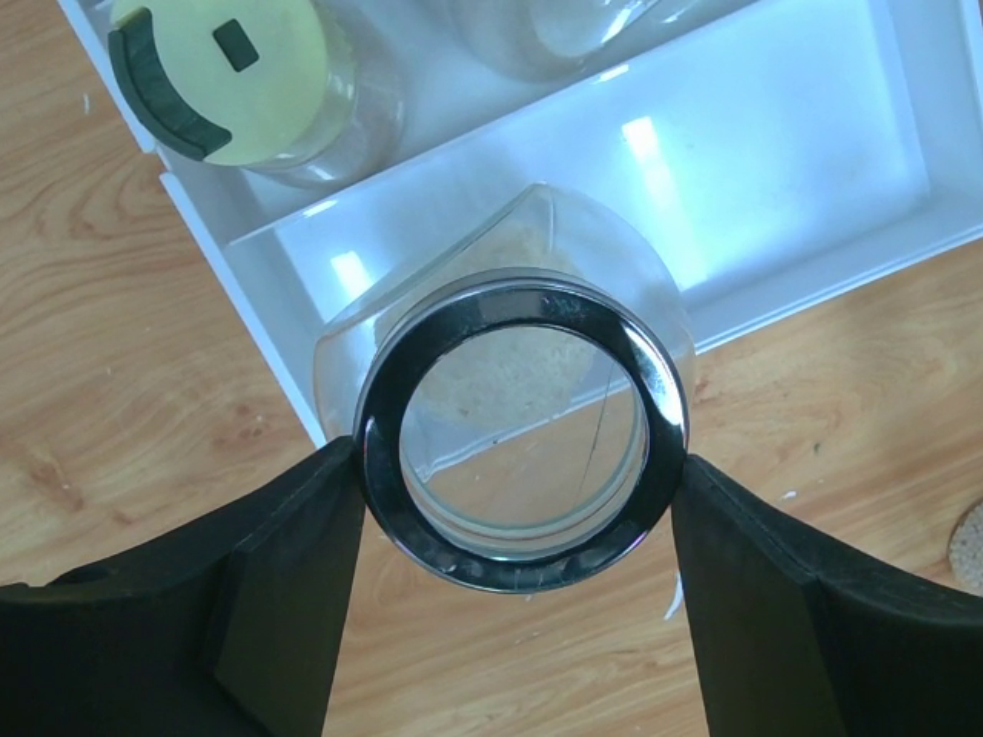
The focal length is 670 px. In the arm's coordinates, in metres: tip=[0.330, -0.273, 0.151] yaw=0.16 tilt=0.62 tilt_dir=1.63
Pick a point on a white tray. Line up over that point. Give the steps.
White tray: at (788, 142)
Going straight down, the gripper lands at: (518, 458)
Error right in the image ~ 0.112 m
Error up in the image ~ 0.081 m
Image right, in the arm's axes = (cos(yaw), sin(yaw)) = (cos(0.16), sin(0.16)) = (0.987, 0.159)
Image up, in the arm's axes = (-sin(yaw), cos(yaw)) = (-0.159, 0.987)
Move = error right * image right + error up * image up = 0.112 * (0.987, 0.159) + 0.081 * (-0.159, 0.987) = (0.098, 0.098) m
New position = tip + move = (0.330, -0.273) + (0.098, 0.098) = (0.428, -0.175) m
Distance to move = sqrt(0.098**2 + 0.098**2) = 0.139 m
Lined up before the move (within 0.02 m)? 0.139 >= 0.02, so no
